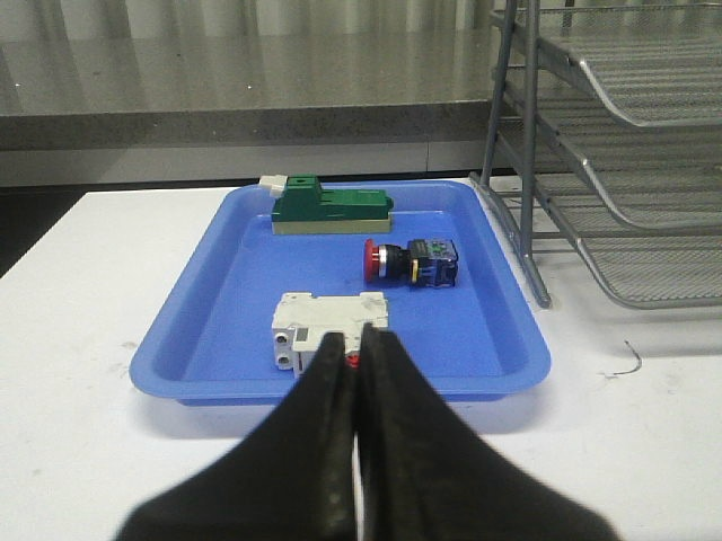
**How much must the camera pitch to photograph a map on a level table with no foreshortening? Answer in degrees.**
~59°.

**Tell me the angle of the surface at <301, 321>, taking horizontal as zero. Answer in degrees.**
~1°.

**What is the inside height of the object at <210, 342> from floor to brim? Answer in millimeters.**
~30 mm.

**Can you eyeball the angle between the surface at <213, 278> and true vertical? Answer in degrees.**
~20°.

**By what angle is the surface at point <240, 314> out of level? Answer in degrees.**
~1°.

